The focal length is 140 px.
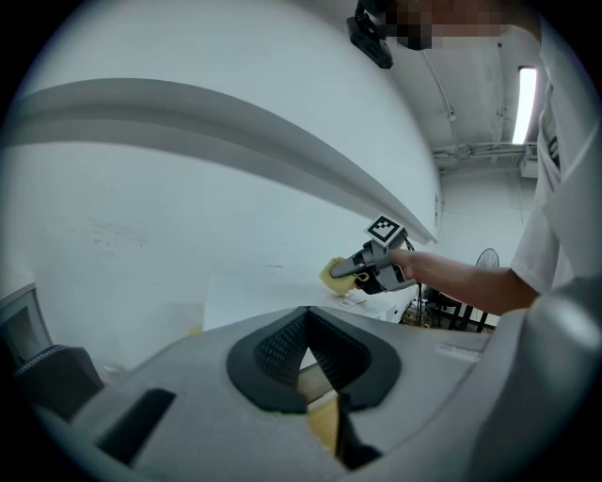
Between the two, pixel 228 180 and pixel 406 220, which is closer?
pixel 228 180

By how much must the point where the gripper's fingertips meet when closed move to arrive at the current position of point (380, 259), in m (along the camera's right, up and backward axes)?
(0.147, 0.015, -0.151)

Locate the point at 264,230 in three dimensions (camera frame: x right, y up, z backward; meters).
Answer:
(-0.152, 0.040, -0.554)

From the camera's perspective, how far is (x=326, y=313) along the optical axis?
3.74 inches

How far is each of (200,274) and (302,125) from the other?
2.058 feet

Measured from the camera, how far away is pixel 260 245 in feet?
1.801

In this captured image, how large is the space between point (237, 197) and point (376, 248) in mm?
479

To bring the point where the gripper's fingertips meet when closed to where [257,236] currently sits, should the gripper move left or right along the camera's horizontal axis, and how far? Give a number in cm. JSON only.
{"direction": "left", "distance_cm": 18.7}

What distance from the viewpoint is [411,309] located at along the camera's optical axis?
171.3 cm

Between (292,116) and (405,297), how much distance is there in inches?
91.03

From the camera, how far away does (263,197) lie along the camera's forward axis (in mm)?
539

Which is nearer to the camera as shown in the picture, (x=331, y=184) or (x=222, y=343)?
(x=222, y=343)

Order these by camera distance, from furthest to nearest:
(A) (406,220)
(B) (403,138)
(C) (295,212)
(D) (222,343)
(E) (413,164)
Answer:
1. (A) (406,220)
2. (E) (413,164)
3. (B) (403,138)
4. (C) (295,212)
5. (D) (222,343)

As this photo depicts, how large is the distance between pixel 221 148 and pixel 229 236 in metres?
0.332

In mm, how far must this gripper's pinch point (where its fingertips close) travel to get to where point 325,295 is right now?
278

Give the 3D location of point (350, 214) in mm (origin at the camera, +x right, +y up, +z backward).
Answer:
(288, 157, -829)

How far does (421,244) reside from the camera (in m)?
1.839

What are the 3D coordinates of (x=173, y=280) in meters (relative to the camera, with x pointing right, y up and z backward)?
(-0.444, -0.137, -0.377)

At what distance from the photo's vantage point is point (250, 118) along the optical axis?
0.373m

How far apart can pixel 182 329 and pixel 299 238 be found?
0.621m

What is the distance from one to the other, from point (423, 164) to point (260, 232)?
2098 millimetres

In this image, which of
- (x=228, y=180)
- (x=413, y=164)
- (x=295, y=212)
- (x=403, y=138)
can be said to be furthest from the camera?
(x=413, y=164)

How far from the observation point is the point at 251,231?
0.525 m

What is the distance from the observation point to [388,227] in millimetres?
274

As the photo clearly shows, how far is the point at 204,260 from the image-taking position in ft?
1.434

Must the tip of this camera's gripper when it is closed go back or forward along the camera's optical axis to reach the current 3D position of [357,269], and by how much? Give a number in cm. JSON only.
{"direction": "forward", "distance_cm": 19.0}

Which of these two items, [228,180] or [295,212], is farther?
[295,212]
